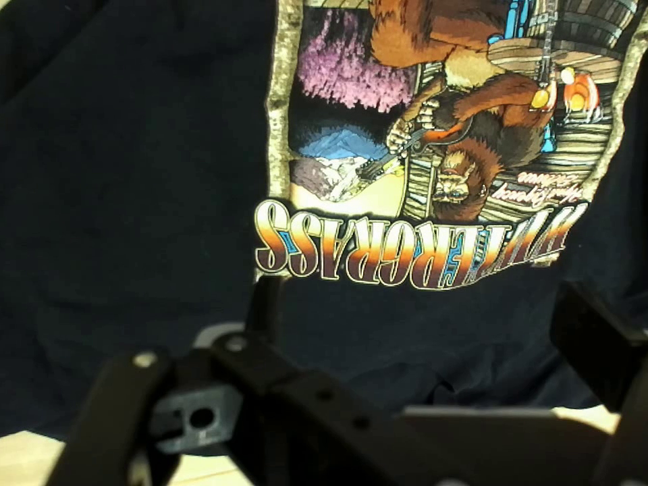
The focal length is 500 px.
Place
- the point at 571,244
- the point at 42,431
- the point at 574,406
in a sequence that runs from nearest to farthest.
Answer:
the point at 42,431
the point at 571,244
the point at 574,406

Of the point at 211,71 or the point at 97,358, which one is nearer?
the point at 211,71

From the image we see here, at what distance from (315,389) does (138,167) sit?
0.229m

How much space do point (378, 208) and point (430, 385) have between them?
0.655 feet

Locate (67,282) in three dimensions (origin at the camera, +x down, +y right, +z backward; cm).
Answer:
(2.3, -15.1, -29.4)

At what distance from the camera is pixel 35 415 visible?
0.323 metres

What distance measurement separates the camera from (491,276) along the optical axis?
382 mm

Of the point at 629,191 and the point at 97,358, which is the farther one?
the point at 629,191

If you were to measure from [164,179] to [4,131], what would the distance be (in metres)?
0.082

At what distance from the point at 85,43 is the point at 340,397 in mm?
240

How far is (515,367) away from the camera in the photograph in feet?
1.482

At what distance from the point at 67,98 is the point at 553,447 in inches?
10.62

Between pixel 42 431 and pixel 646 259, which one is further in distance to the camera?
pixel 646 259

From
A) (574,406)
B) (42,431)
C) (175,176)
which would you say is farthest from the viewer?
(574,406)

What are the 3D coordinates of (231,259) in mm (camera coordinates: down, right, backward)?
(10, -58, -311)

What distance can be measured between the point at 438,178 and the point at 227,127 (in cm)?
13.9

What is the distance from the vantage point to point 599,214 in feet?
1.202

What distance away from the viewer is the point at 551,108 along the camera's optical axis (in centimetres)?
31.3

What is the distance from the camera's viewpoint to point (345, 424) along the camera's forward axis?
82 mm

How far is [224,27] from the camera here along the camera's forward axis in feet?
0.852

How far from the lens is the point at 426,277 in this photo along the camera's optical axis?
0.364 m

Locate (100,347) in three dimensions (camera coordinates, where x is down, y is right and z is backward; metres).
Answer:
(0.067, -0.141, -0.316)

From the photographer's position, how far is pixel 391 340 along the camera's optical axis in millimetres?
390
